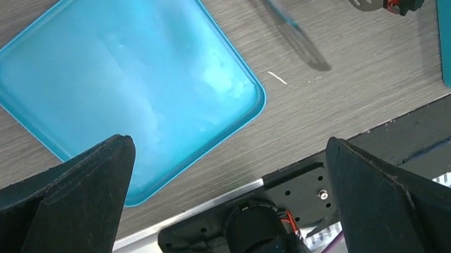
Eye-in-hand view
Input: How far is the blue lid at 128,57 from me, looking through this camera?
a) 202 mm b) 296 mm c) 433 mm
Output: b
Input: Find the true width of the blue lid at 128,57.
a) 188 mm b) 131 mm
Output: a
